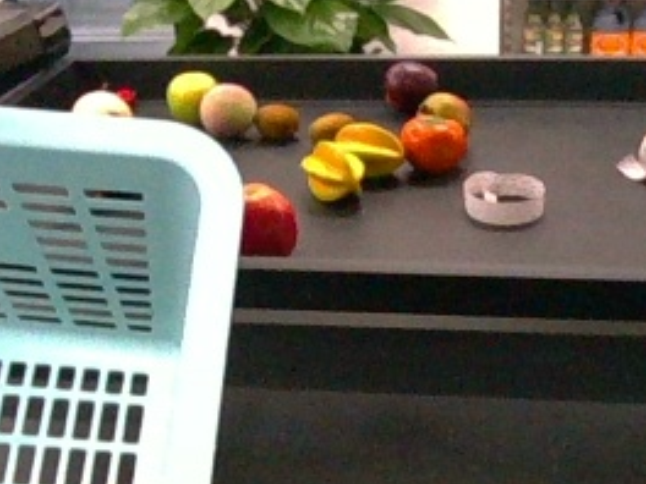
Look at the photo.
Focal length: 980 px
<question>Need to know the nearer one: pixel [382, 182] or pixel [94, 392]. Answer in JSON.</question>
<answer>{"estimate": "pixel [94, 392]"}</answer>
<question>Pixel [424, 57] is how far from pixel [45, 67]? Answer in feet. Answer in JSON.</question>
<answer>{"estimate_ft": 2.0}</answer>
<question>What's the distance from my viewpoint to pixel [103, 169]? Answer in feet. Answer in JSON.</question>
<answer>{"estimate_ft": 1.4}</answer>
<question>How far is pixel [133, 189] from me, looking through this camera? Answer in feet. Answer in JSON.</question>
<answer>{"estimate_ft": 1.4}</answer>
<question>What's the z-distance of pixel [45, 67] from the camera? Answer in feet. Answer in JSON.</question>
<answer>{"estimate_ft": 5.5}</answer>
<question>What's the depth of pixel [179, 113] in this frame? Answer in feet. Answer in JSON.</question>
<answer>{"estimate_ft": 5.1}</answer>
